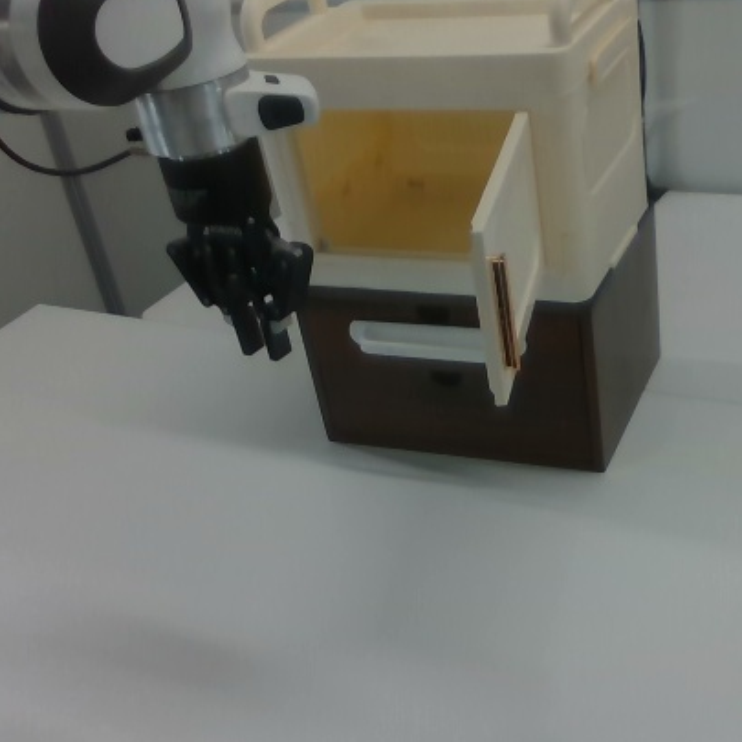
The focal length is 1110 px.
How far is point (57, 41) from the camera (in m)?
0.67
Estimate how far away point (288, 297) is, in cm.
86.0
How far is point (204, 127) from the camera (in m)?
0.79
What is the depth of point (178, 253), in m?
0.90
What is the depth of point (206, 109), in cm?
78.1
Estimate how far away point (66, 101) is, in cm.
70.5
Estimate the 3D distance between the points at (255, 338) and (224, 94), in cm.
21.8
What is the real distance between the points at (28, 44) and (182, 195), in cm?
16.8
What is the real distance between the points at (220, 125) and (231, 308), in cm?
16.5
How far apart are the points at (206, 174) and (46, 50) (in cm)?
15.7
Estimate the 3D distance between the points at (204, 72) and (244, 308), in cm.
20.8
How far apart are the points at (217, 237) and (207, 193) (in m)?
0.06
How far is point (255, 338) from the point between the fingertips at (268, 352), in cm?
1.8
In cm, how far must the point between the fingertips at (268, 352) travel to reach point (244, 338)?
2.3
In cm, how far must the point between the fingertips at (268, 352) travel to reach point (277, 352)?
2.3
